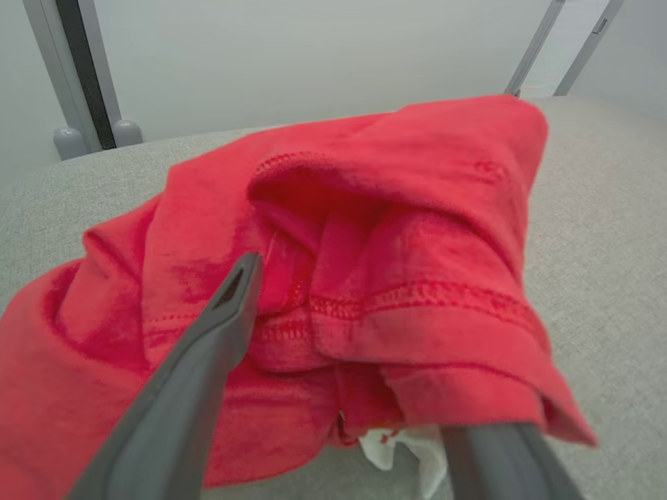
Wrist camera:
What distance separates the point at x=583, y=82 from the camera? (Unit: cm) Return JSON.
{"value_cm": 85.5}
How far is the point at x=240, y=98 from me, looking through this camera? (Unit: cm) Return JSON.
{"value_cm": 59.7}
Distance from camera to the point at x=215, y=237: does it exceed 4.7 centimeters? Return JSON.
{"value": true}
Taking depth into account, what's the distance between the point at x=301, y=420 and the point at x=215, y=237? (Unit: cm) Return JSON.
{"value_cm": 6.8}
